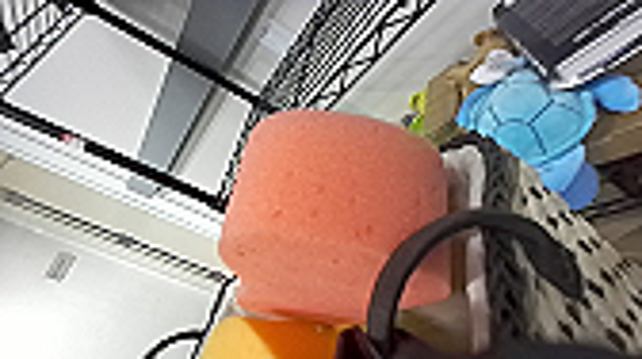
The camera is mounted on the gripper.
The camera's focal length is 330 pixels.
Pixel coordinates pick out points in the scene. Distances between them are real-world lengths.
Between pixel (21, 299) and pixel (85, 307), the distance is 0.39 m.
From where the picture was taken, pixel (452, 28) is about 0.68 m away.
From where the picture was taken, pixel (21, 299) is about 2.25 m away.
Pixel (586, 32) and pixel (74, 257) sit about 3.05 m from each other.
Measured in 3D, the distance from pixel (452, 28) to pixel (586, 112) is 0.34 m.
The distance between the lens and pixel (85, 307) is 2.42 m.
Of pixel (586, 32) and pixel (74, 257), the one nearer the lens is pixel (586, 32).
